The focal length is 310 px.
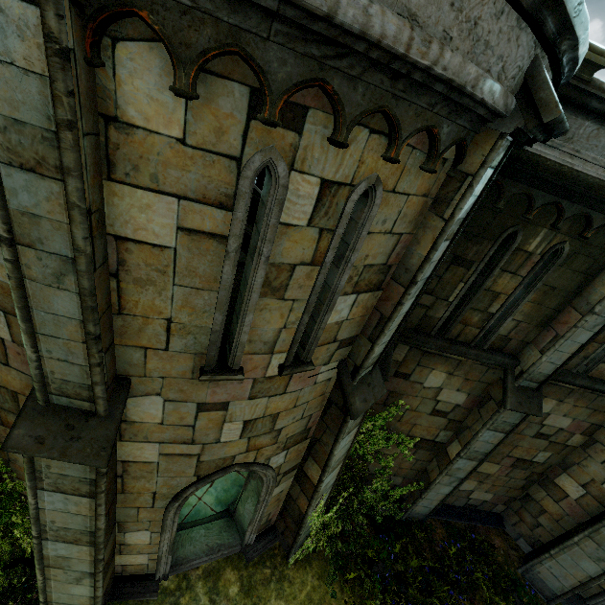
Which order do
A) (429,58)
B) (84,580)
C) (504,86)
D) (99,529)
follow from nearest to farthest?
(429,58), (504,86), (99,529), (84,580)

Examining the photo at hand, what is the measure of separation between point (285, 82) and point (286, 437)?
5100 mm

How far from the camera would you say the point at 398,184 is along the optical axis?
3060mm

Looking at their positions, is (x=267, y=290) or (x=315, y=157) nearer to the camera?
(x=315, y=157)

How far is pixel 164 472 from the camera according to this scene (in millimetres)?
4687

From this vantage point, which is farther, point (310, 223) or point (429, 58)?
point (310, 223)

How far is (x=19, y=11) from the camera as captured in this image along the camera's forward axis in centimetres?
157

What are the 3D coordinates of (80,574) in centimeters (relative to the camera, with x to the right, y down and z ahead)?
(-342, 418, 475)

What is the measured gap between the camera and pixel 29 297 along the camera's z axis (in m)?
2.59

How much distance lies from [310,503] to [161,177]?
664 cm

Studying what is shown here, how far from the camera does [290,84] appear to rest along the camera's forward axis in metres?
2.08

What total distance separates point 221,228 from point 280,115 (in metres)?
1.00

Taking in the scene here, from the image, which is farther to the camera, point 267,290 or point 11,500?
point 11,500

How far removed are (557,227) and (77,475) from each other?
7.76 metres

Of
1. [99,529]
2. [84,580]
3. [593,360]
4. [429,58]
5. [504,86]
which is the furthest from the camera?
[593,360]

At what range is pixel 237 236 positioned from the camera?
269cm

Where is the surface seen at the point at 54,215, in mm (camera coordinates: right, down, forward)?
(-1761, -620, 2181)

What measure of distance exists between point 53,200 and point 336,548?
30.7 feet

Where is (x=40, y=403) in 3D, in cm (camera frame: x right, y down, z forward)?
(-284, 109, 334)

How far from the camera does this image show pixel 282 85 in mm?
2077

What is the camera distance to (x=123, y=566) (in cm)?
613

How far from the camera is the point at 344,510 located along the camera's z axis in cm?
856

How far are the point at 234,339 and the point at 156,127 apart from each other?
7.06ft
